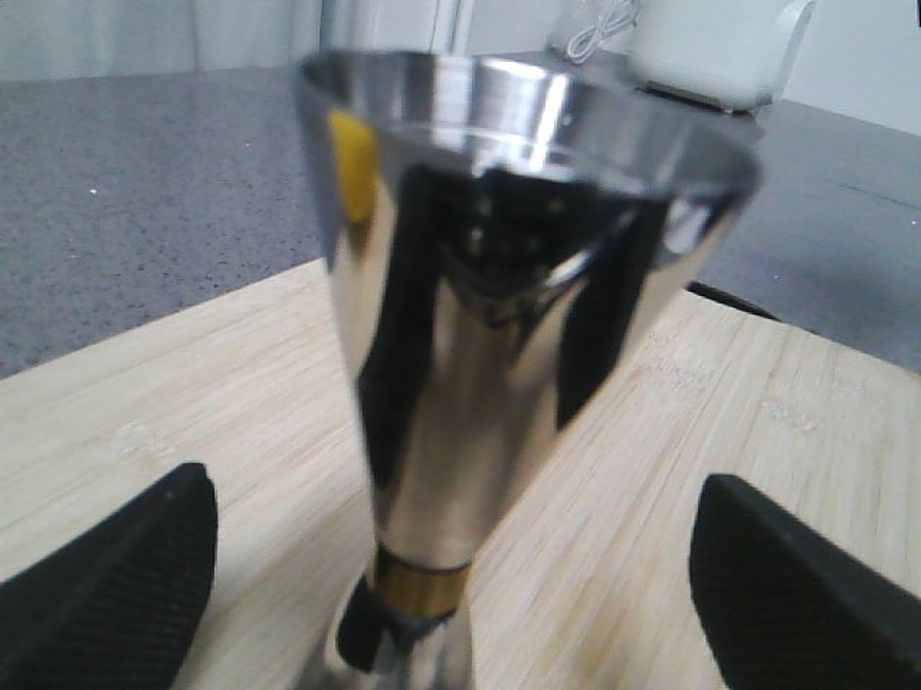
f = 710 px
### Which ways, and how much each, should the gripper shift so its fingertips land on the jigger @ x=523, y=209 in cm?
0.5 cm right / 6.0 cm up / 4.4 cm back

